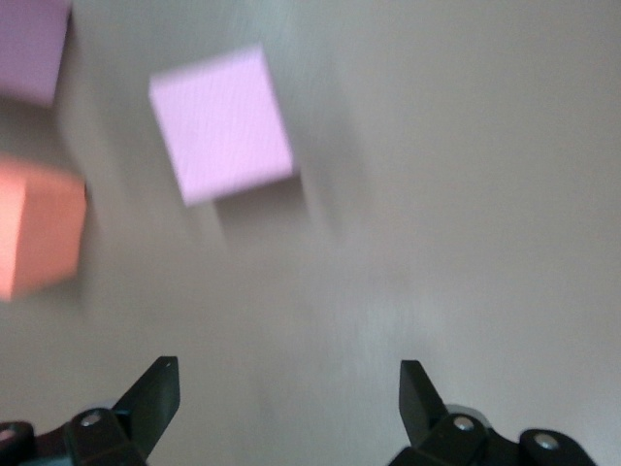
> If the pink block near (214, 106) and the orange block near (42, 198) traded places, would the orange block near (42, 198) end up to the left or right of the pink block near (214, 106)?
right
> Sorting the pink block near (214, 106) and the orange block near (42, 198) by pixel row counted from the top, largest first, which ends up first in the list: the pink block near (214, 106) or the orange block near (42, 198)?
the orange block
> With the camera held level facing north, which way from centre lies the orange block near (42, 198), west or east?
west
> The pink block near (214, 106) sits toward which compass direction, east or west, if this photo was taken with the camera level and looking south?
east
